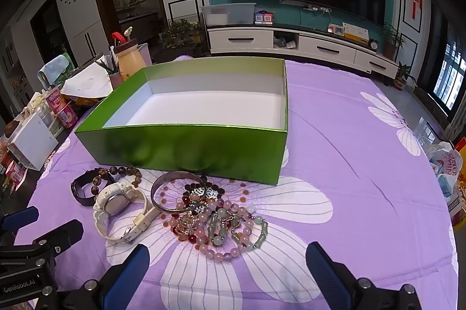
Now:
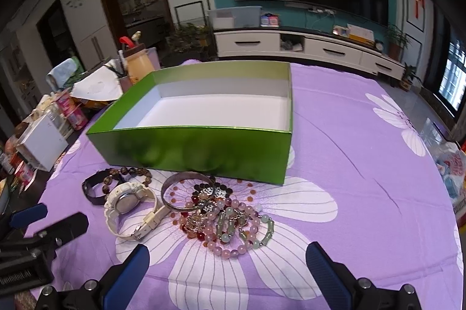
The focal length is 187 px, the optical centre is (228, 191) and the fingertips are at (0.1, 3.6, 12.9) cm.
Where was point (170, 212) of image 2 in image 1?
[160, 214]
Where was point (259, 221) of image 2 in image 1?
[252, 223]
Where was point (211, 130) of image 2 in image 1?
[203, 128]
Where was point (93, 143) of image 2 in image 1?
[82, 142]
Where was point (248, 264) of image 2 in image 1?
[241, 267]
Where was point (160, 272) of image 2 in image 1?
[151, 276]
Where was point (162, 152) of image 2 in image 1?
[152, 151]
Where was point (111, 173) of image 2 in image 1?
[100, 172]
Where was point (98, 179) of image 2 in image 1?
[87, 179]
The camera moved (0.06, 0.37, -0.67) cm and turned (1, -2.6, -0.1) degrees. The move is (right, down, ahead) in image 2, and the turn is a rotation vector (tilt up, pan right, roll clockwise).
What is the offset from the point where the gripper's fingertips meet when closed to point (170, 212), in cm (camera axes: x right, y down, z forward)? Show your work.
Match in image 1: (160, 214)
Lens distortion: small
Without the rotation = (160, 214) rotated by (-1, 2.6, 0.1) degrees = (169, 217)
Parallax in y = 217 - 212 = 5 px, too small to triangulate
Estimated depth: about 20.2 cm
Right of the camera: about -6.5 cm
Down from the camera: about 2.4 cm
Offset = (right, down, depth) - fingertips = (-6.5, 2.4, 20.2) - (0.1, 3.6, 12.9) = (-6.6, -1.2, 7.3) cm
Between the fingers? no
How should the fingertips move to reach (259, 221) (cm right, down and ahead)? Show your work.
Match in image 1: (252, 223)
Lens distortion: small
Without the rotation = (252, 223) rotated by (-1, 2.6, 0.1) degrees = (261, 227)
Parallax in y = 227 - 221 = 6 px, too small to triangulate
Estimated depth: about 17.5 cm
Right of the camera = (x - centre x) * depth / focal length = (259 - 228) * 17.5 / 187 = 2.9 cm
Down from the camera = (y - centre y) * depth / focal length = (221 - 191) * 17.5 / 187 = 2.8 cm
Offset = (right, down, depth) - fingertips = (2.9, 2.8, 17.5) - (0.1, 3.6, 12.9) = (2.8, -0.8, 4.6) cm
Between the fingers? no
